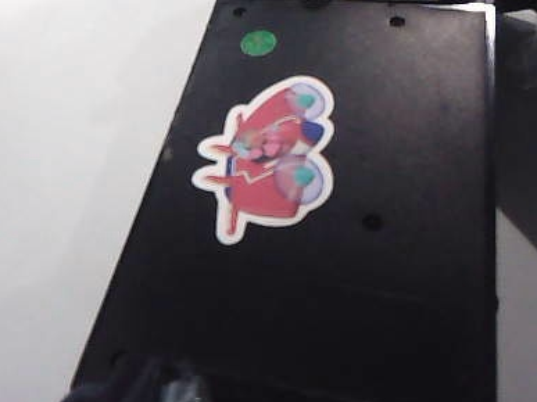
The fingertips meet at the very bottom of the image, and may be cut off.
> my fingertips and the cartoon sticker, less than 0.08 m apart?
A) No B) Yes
B
